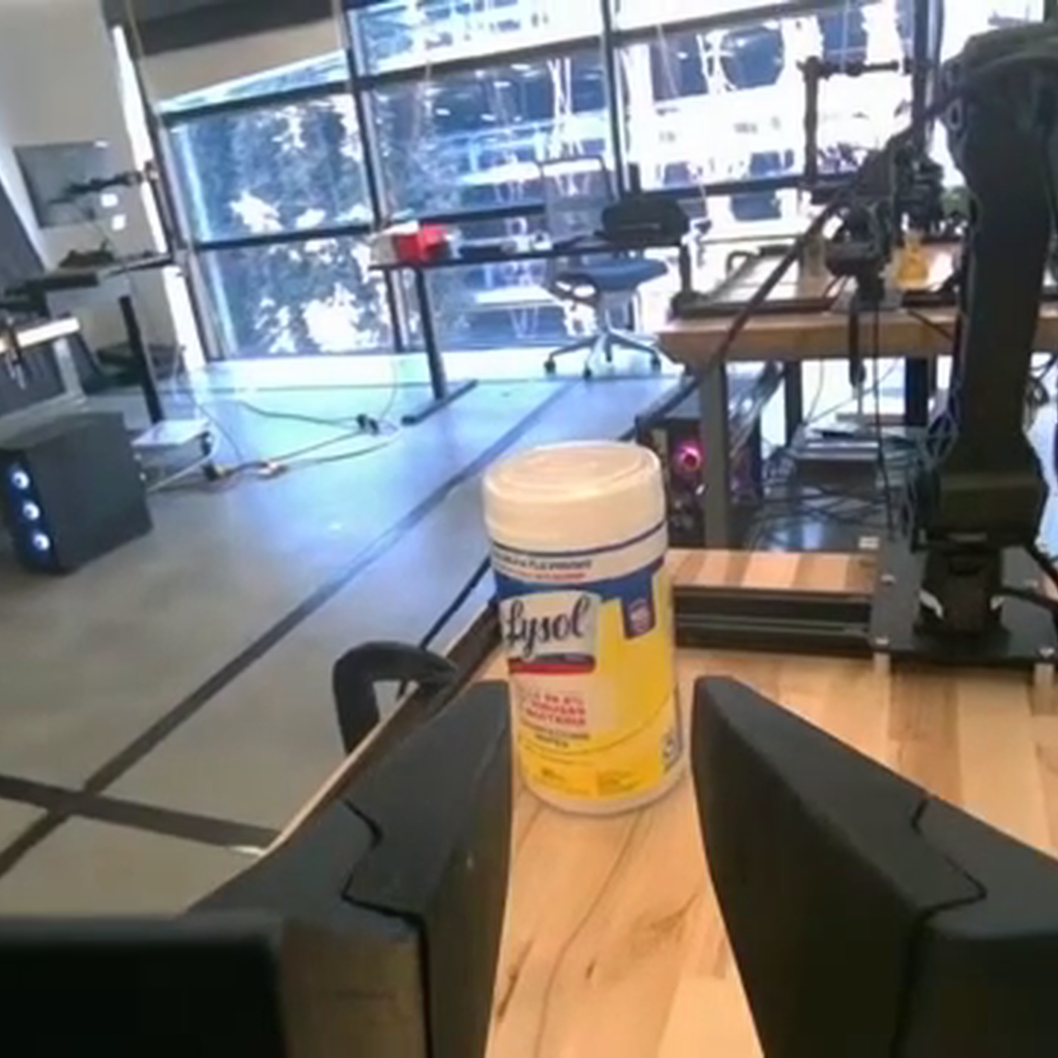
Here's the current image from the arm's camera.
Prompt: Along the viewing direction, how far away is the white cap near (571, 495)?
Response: 0.52 m

